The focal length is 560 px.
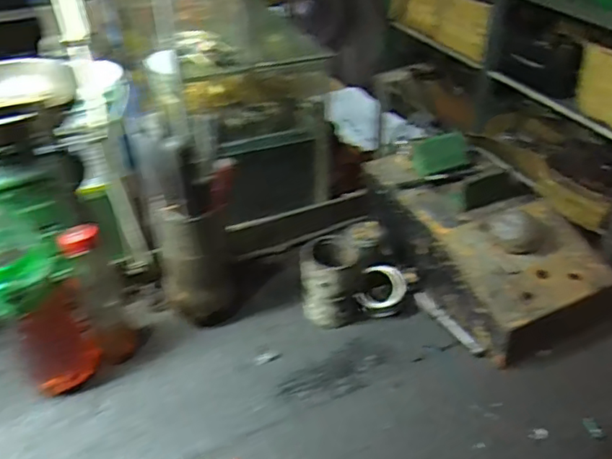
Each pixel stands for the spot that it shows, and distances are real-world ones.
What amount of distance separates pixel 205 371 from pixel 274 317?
12.1 centimetres

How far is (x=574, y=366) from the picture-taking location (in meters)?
0.65

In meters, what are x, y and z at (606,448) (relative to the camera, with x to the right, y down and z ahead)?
(0.333, 0.243, 0.609)

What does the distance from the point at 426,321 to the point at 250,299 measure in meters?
0.25

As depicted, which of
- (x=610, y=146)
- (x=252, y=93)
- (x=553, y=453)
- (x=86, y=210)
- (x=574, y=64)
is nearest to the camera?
(x=553, y=453)

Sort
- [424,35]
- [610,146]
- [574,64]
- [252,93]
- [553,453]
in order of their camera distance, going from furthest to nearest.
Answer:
[424,35]
[574,64]
[610,146]
[252,93]
[553,453]

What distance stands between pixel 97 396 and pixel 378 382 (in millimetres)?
340

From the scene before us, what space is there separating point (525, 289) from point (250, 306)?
1.193 ft

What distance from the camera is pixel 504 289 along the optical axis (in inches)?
26.99

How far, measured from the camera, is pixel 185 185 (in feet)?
2.09

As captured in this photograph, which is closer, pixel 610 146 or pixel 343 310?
pixel 343 310

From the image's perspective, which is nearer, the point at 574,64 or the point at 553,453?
the point at 553,453

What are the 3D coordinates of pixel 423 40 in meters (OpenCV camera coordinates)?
(0.452, -0.722, 2.129)

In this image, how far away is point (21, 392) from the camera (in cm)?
69.0

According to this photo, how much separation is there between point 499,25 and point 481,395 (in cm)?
154.6

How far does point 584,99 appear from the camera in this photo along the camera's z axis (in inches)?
61.19

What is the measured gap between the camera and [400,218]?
0.82 meters

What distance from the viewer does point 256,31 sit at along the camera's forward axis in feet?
3.08

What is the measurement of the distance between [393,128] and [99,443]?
2.048 ft

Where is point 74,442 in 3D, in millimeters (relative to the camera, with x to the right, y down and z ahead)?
(-257, 236, 632)

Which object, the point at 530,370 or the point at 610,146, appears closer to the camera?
the point at 530,370

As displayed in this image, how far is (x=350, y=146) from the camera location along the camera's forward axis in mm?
1138

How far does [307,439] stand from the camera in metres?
0.63
